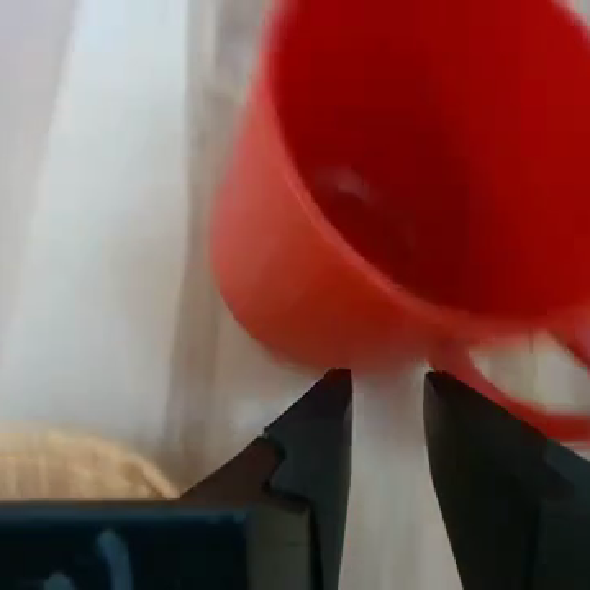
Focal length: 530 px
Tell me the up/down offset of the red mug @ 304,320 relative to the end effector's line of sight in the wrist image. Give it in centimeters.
1.0 up
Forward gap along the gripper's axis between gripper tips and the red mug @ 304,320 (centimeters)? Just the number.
1.6
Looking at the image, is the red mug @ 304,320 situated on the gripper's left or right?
left
